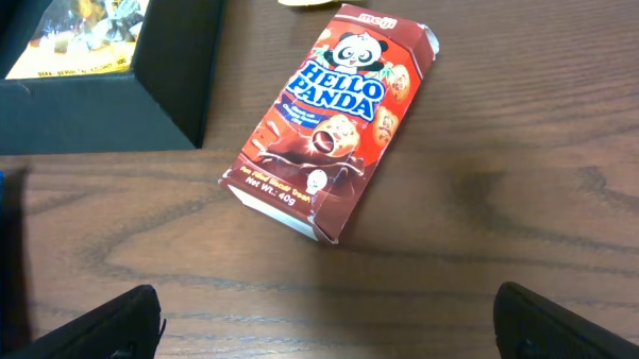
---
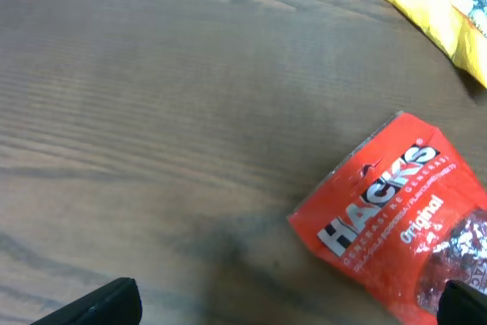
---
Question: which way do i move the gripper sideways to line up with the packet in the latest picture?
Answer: Right

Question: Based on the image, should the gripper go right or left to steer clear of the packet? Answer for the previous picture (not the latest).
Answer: Right

